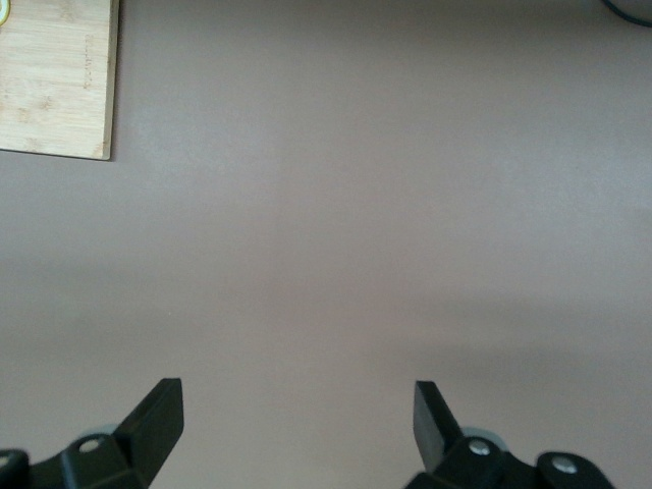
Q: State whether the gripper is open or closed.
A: The gripper is open, with its two jaws spread apart.
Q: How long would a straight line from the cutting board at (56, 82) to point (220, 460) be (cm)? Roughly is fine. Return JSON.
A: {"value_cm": 56}
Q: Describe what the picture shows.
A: Two black gripper jaws reach in from the bottom over a mostly bare, greyish surface, with part of a light wooden board at the top left and a bit of a dark, curved, cable-like object at the top right.
